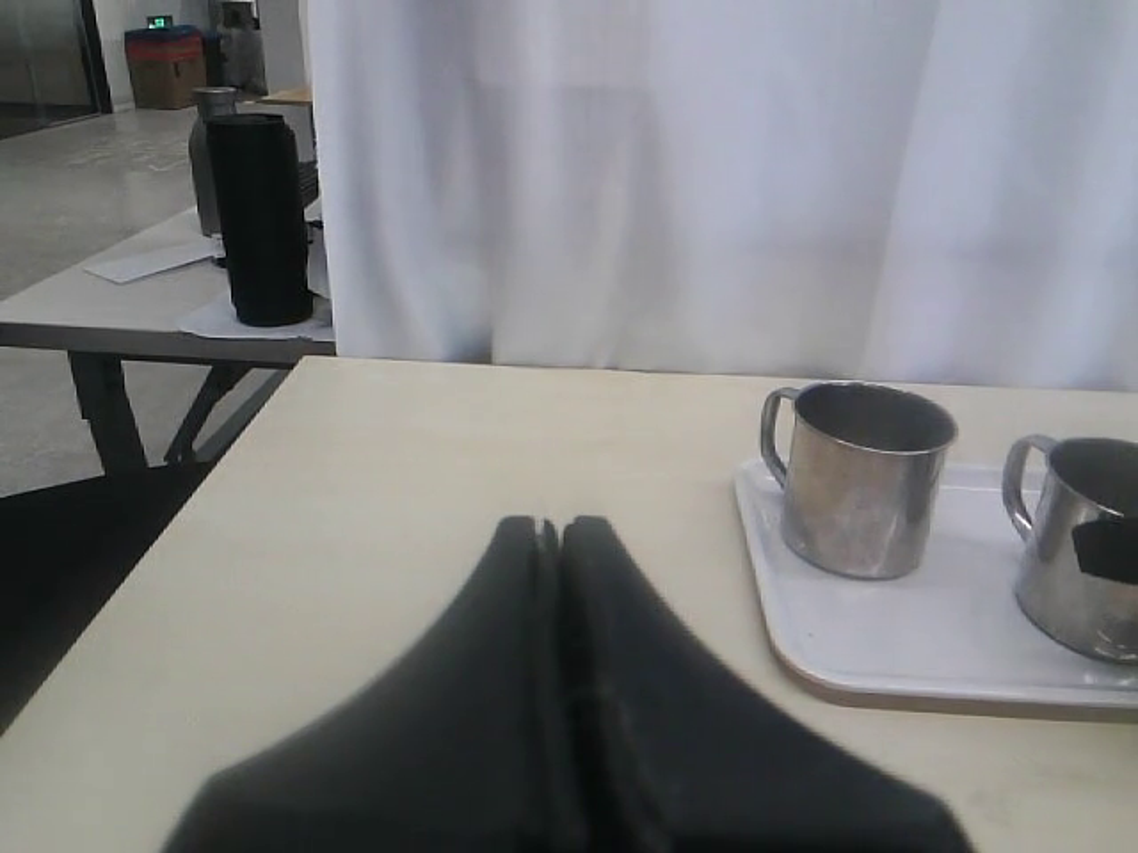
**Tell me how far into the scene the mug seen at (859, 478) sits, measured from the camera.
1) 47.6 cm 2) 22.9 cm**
1

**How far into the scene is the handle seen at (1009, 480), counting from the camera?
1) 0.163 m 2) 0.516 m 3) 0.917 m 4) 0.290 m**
2

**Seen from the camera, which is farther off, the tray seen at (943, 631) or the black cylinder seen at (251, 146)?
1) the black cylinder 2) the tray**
1

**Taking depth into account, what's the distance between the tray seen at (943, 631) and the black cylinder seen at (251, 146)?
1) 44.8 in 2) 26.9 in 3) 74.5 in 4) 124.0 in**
2

